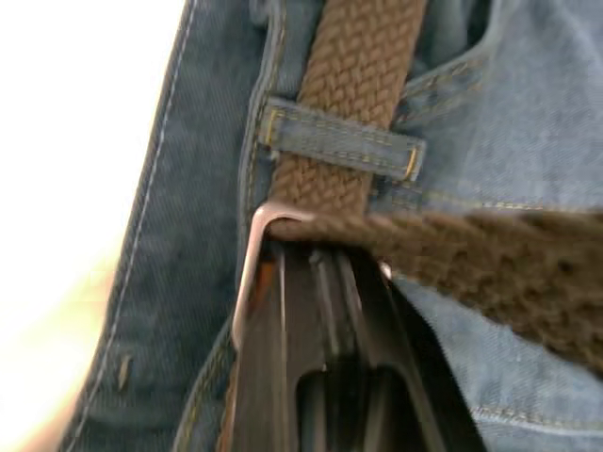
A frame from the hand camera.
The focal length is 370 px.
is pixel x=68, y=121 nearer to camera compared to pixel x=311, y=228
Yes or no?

No

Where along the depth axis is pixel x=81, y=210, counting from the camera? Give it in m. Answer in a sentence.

It's roughly 0.109m from the lens.

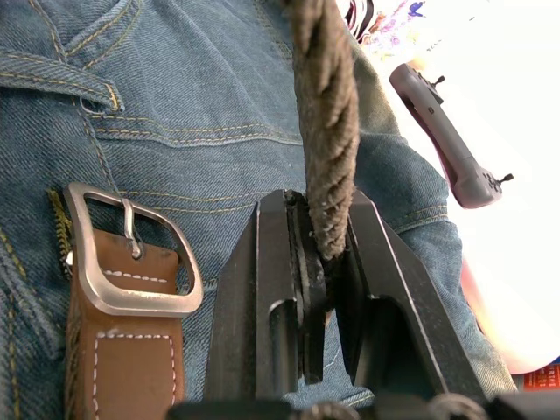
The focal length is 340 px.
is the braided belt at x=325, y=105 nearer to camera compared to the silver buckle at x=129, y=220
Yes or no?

Yes

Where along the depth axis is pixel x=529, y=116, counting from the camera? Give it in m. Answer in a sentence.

It's roughly 0.444m from the lens.

